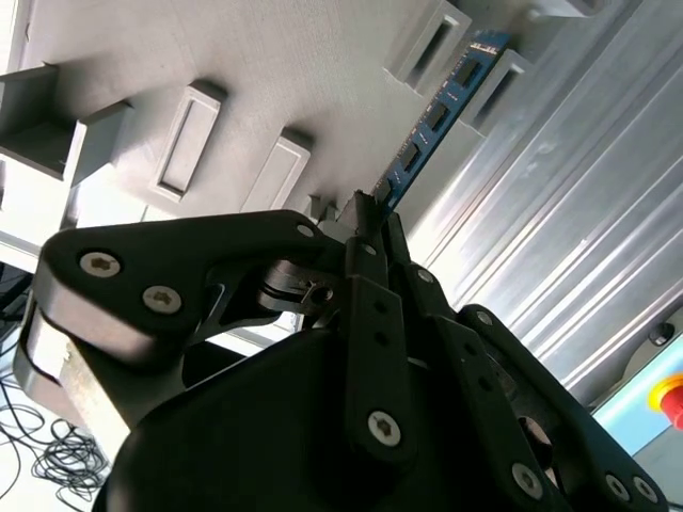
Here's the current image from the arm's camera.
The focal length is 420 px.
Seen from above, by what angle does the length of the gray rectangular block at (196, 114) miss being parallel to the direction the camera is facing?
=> approx. 34°
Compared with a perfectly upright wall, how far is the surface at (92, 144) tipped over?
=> approx. 3°
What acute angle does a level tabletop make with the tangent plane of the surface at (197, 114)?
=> approx. 5°
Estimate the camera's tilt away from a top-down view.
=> approx. 32°
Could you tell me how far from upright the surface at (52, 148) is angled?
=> approx. 3°
